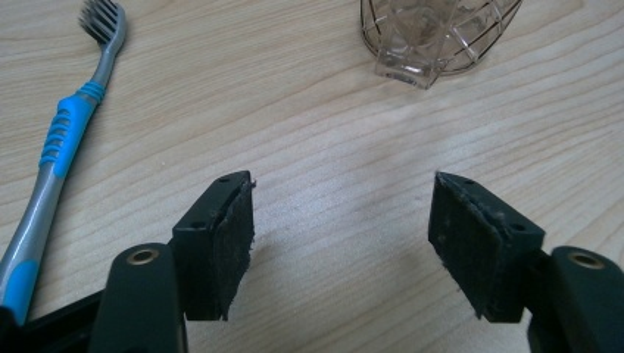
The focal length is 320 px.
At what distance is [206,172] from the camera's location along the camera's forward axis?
128mm

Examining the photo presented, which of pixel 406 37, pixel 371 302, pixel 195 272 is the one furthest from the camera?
pixel 406 37

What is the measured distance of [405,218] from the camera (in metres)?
0.119

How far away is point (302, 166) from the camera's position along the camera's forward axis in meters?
0.129

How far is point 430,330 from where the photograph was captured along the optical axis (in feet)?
0.329

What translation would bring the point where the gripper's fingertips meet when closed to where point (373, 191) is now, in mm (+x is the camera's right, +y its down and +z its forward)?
(14, -2, 11)

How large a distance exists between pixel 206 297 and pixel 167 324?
0.021m

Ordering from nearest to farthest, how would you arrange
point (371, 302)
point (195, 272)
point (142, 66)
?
point (195, 272), point (371, 302), point (142, 66)

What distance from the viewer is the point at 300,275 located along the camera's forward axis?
0.108 meters

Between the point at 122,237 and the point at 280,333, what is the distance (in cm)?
6.6

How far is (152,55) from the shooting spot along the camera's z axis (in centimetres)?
16.2

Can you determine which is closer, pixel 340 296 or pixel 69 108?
pixel 340 296

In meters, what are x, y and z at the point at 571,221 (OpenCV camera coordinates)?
(0.098, 0.017, 0.119)

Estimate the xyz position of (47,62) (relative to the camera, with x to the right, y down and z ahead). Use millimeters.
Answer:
(-132, -57, 158)

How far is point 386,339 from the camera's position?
99 millimetres

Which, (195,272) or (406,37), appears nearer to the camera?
(195,272)

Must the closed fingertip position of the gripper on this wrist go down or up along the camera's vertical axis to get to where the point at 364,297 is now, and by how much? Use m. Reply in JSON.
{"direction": "down", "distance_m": 0.032}

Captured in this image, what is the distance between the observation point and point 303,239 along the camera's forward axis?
0.376 feet

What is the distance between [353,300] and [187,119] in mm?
102

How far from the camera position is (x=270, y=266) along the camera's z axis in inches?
4.31

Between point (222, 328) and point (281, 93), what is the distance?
10.1cm

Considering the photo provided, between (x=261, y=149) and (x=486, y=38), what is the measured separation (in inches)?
4.33

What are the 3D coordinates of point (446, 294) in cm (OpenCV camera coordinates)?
(4.5, 3.9, 10.5)

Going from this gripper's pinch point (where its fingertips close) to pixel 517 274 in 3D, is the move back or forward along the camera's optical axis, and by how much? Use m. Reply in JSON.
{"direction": "back", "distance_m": 0.046}

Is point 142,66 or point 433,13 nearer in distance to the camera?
point 433,13

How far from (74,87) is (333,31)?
0.131 m

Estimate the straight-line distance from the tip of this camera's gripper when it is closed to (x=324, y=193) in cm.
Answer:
1.1
